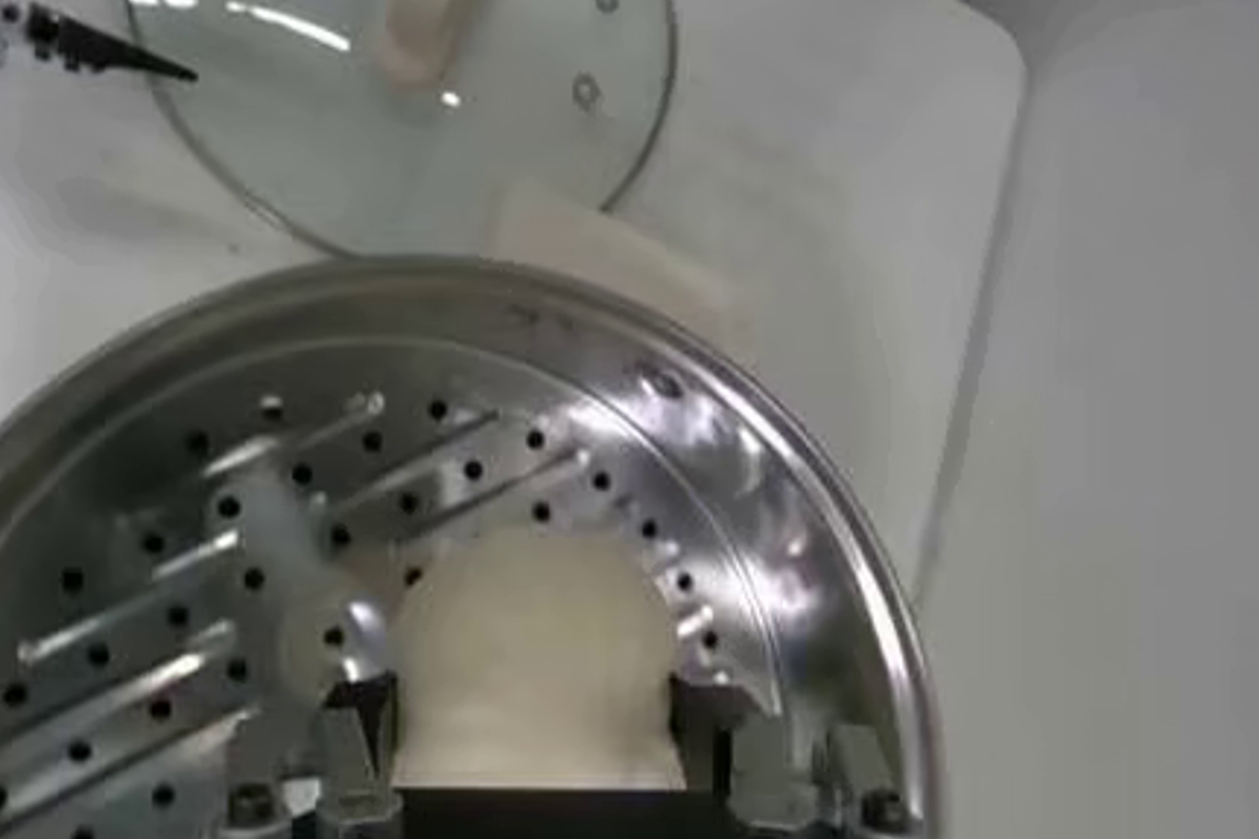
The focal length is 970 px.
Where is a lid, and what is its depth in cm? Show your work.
Location: (430, 65)
Endpoints: (159, 92), (667, 92)
Apparent size = 667 - 159 = 508 px
Real size ~ 26.4 cm
Distance = focal length * real size / apparent size = 970 * 26.4 / 508 = 50.4 cm
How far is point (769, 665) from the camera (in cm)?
33.1
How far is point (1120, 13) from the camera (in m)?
0.554
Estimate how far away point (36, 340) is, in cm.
42.4
